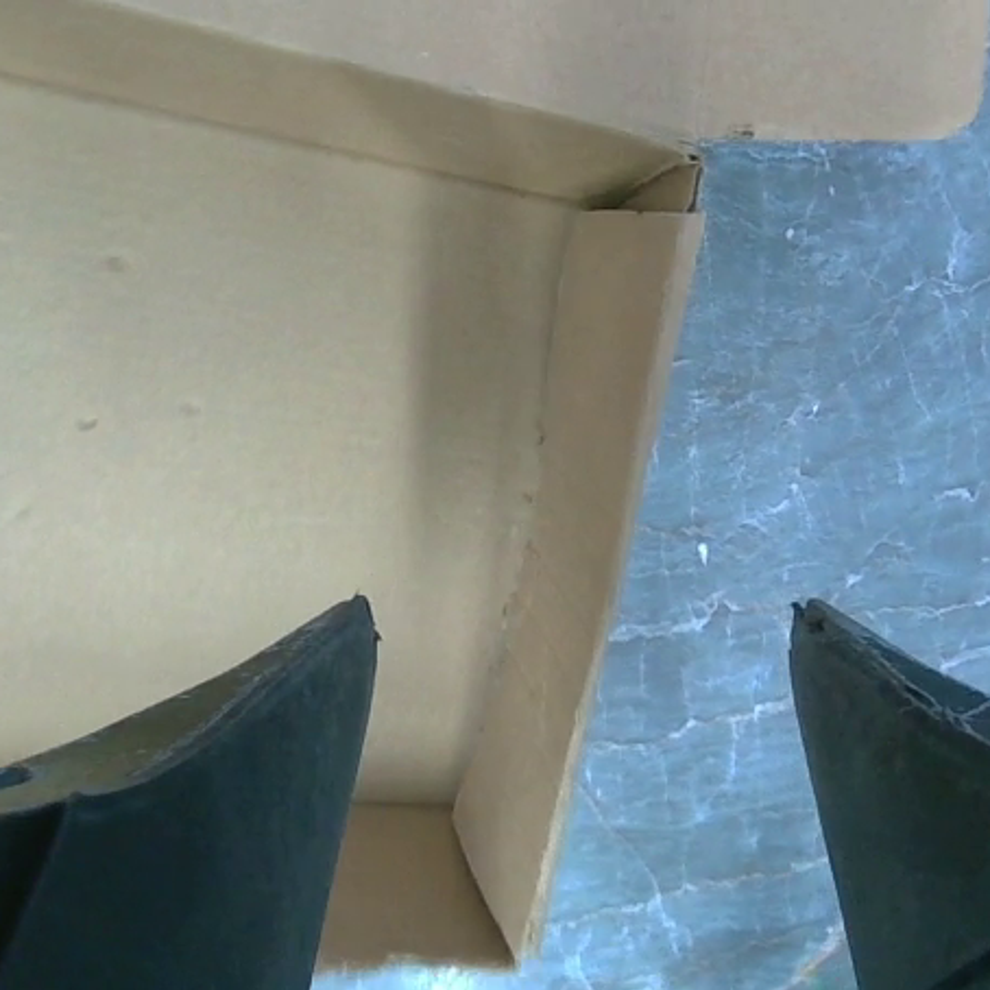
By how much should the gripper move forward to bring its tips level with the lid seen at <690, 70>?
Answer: Around 0.080 m
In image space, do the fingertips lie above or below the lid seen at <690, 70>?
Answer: Below
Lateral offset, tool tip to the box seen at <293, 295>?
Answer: Left 0.068 m
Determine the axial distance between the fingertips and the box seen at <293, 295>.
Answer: Around 0.089 m
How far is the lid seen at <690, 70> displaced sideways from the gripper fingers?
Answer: Right 0.020 m
